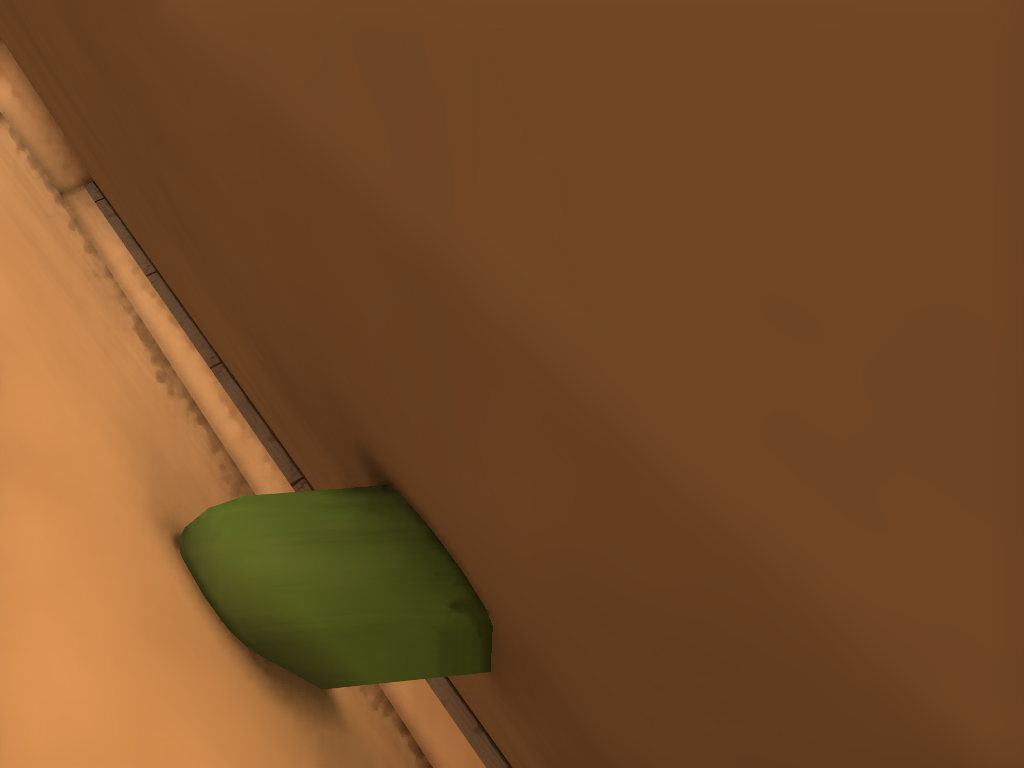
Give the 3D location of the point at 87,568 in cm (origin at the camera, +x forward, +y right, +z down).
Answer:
(24.8, -18.5, 8.0)

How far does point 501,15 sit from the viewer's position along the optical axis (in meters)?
0.09

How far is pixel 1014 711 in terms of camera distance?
0.285 feet

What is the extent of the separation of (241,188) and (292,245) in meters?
0.06

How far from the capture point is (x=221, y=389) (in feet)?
6.65

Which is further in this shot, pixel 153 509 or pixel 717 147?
pixel 153 509

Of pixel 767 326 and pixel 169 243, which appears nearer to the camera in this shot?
pixel 767 326

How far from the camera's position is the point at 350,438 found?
506 millimetres

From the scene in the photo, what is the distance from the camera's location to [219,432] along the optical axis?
1928mm

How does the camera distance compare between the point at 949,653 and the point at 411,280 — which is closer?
the point at 949,653

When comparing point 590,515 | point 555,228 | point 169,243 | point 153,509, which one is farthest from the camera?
point 169,243

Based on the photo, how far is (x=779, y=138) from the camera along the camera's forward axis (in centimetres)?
6.8

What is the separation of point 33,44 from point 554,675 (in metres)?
1.28

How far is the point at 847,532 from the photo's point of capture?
0.309ft

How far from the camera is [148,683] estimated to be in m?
0.23

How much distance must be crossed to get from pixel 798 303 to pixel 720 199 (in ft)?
0.06

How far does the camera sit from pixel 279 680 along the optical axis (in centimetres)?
45.5

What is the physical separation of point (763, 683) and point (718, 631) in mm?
16

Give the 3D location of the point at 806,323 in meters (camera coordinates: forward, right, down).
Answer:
(0.079, 0.041, -0.008)

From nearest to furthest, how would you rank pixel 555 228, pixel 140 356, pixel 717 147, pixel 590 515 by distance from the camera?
pixel 717 147
pixel 555 228
pixel 590 515
pixel 140 356

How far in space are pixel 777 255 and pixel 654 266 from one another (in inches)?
0.89

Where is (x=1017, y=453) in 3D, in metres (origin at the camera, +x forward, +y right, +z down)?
(0.066, 0.059, 0.008)

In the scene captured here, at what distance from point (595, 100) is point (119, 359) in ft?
3.00
